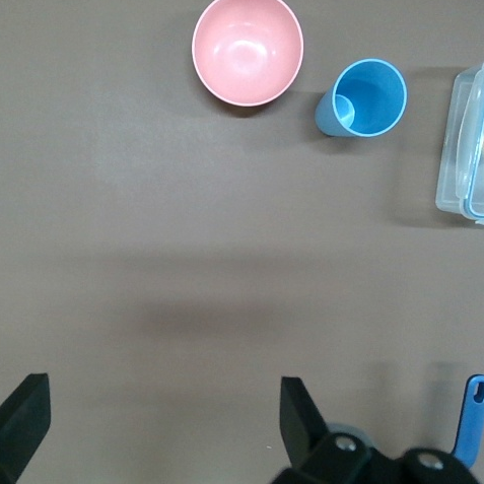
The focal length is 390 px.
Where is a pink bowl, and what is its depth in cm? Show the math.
Position in the image: (248, 49)
Opposite edges: (192, 51), (302, 51)
Apparent size = 302 - 192 = 110 px
Real size ≈ 13.4 cm
Distance from the camera = focal length × real size / apparent size = 390 × 13.4 / 110 = 47.5 cm
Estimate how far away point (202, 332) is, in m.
0.57
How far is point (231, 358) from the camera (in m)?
0.58
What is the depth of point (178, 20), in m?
0.51
